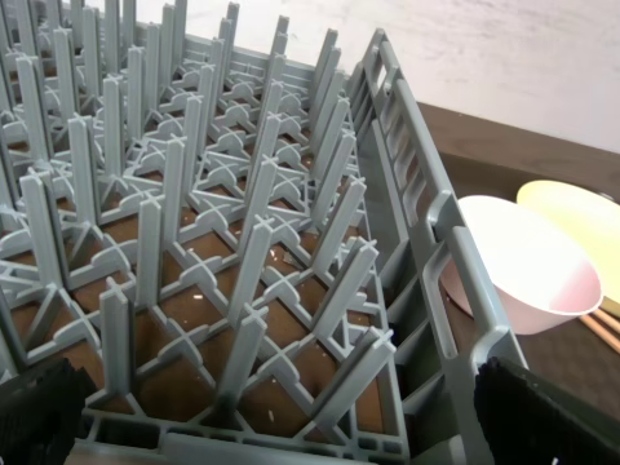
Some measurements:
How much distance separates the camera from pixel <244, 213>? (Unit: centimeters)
30.8
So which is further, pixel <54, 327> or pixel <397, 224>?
pixel <397, 224>
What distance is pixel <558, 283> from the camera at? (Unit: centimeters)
34.4
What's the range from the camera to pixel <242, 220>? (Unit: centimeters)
30.8
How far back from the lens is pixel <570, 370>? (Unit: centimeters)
31.6
